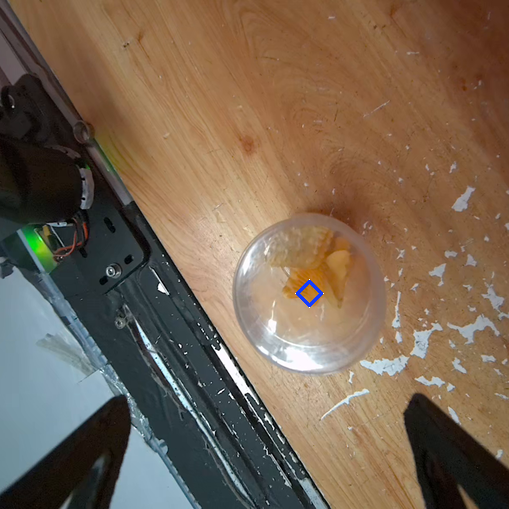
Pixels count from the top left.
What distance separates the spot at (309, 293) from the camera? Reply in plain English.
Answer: Relative to the camera, the spot at (309, 293) sits at a depth of 11.8cm.
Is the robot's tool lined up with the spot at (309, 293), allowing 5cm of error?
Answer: yes
